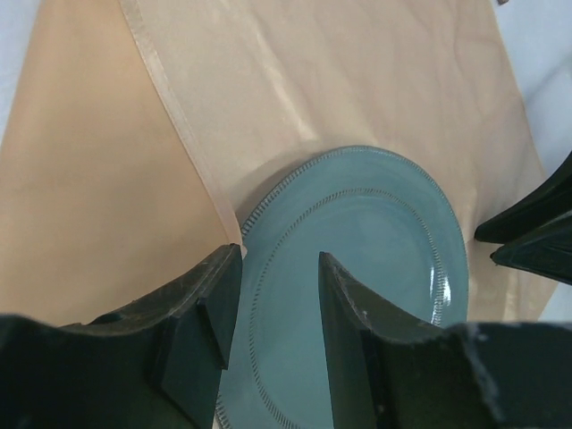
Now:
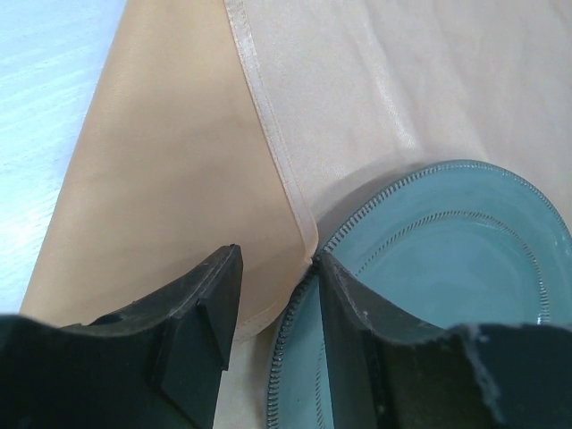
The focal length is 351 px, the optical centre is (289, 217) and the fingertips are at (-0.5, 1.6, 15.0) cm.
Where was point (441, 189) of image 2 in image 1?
[338, 171]
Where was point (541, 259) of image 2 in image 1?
[428, 222]
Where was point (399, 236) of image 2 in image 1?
[306, 214]
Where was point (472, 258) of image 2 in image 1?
[372, 228]
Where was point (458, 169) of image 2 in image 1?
[351, 153]
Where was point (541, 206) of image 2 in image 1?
[423, 179]
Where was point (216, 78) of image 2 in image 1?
[128, 91]
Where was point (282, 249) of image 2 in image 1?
[205, 237]
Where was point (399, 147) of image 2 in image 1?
[300, 140]
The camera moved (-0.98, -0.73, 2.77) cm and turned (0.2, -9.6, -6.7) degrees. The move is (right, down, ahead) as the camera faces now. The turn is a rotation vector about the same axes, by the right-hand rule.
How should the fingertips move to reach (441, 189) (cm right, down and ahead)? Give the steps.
Match in image 1: (338, 171)
Lens distortion: small
With the camera's turn undone = (338, 171) rotated by (-0.2, 9.6, 6.7) degrees = (405, 180)
Disparity in x = 405 - 441 = -36 px
Pixels from centre = 405 - 289 = 116 px
Depth = (focal length · move right - pixels from centre · move ahead) / disparity = (351 · (-0.98) - 116 · 2.77) / (-36) = (-343.98 - 321.32) / (-36) = -665.3 / (-36) = 18.5 cm
Right of the camera = (x - centre x) · depth / focal length = (441 - 289) · 18.5 / 351 = 8.0 cm
Down from the camera = (y - centre y) · depth / focal length = (189 - 217) · 18.5 / 351 = -1.5 cm
From the fingertips = (right, down, depth) - fingertips = (8.0, -1.5, 18.5) - (-0.5, 1.6, 15.0) = (8.5, -3.1, 3.5) cm
Between the fingers? no
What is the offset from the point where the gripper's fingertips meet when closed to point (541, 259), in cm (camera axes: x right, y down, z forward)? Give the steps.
Match in image 1: (428, 222)
Lens distortion: small
With the camera's turn undone = (428, 222) rotated by (-0.2, 9.6, 6.7) degrees = (500, 245)
Disparity in x = 500 - 541 = -41 px
Pixels from centre = 500 - 289 = 211 px
Depth = (focal length · move right - pixels from centre · move ahead) / disparity = (351 · (-0.98) - 211 · 2.77) / (-41) = (-343.98 - 584.47) / (-41) = -928.45 / (-41) = 22.6 cm
Right of the camera ≈ 16.4 cm
Down from the camera ≈ 2.7 cm
From the fingertips = (right, down, depth) - fingertips = (16.4, 2.7, 22.6) - (-0.5, 1.6, 15.0) = (16.9, 1.1, 7.6) cm
Between the fingers? no
